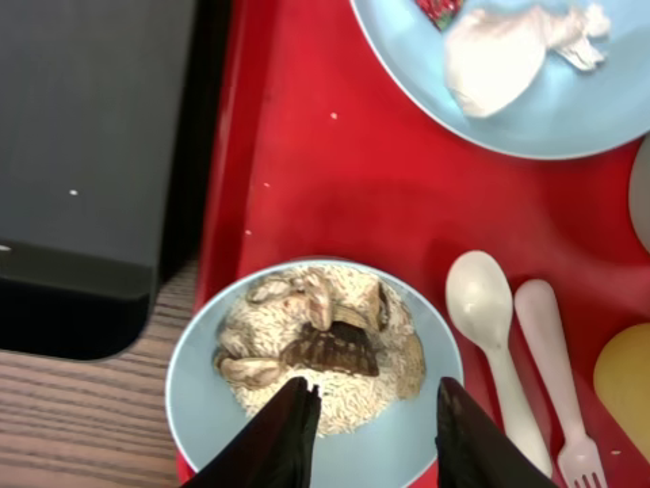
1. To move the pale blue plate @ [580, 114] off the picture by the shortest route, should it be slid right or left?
right
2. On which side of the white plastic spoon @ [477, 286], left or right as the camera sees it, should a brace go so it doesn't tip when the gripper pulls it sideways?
left
